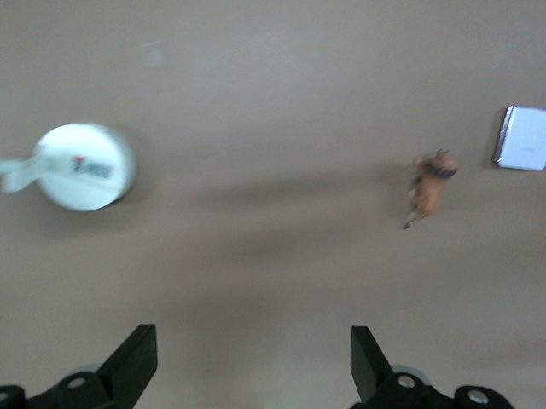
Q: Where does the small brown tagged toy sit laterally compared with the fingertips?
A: 23.7 cm to the right
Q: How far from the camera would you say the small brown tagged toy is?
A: 46.3 cm
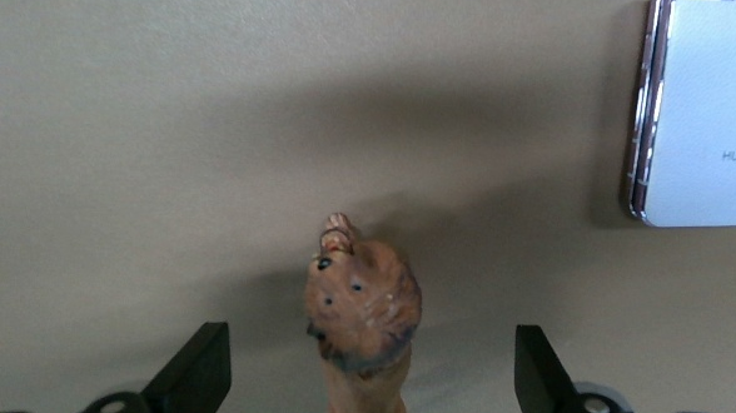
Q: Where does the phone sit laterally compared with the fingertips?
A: 12.8 cm to the right
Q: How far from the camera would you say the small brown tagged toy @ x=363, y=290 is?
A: 13.7 cm
